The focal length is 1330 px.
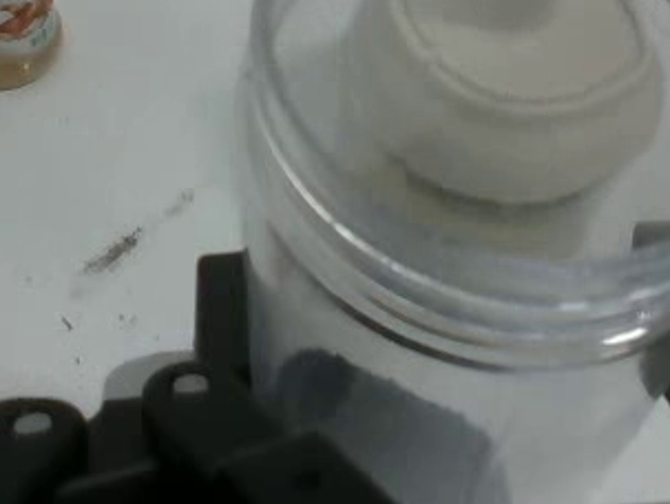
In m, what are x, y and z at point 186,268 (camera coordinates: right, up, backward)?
(-0.042, -0.005, -0.374)

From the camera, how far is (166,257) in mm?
375

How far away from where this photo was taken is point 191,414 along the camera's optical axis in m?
0.14

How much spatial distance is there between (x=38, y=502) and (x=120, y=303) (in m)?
0.24

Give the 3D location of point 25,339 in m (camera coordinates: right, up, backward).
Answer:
(-0.083, -0.024, -0.358)

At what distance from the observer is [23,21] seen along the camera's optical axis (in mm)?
374

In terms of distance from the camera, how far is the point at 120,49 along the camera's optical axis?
409 millimetres

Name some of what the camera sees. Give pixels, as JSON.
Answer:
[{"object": "jar", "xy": [509, 78]}]

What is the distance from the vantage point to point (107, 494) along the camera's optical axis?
0.442ft

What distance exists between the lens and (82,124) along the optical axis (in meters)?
0.39

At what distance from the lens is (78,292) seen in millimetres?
367

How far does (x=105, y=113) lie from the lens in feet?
1.30
